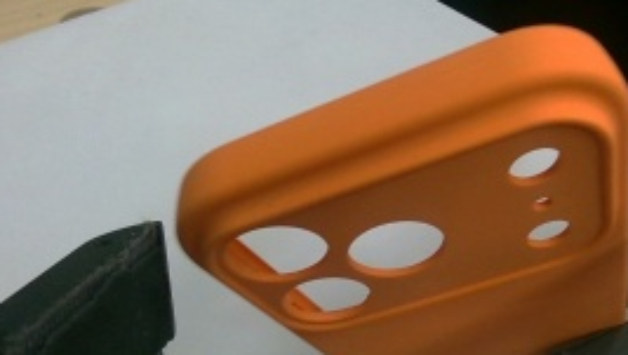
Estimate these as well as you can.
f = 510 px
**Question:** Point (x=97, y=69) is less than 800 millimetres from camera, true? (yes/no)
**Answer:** yes

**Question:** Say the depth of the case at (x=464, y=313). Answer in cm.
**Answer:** 12.1 centimetres

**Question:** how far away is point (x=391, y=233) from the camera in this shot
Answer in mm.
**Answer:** 279 millimetres

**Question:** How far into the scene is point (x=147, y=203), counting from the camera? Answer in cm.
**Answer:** 26.9 centimetres

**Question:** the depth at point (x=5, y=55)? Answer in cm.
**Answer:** 33.0 centimetres

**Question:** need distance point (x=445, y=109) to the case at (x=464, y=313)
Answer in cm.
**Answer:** 6.4 centimetres

